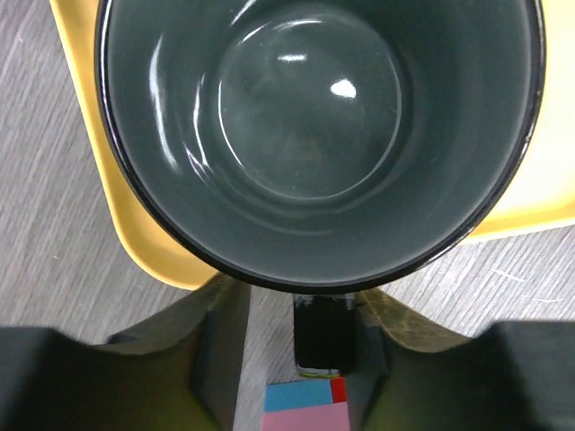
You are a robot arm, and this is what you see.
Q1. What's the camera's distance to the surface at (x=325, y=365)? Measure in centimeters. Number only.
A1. 11

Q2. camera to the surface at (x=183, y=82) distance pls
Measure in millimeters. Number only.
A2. 111

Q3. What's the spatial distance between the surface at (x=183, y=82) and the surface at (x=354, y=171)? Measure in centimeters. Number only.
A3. 6

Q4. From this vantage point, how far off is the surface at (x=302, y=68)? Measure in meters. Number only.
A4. 0.13

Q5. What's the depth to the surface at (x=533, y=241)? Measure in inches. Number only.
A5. 7

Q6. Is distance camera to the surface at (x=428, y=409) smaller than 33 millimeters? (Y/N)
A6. N

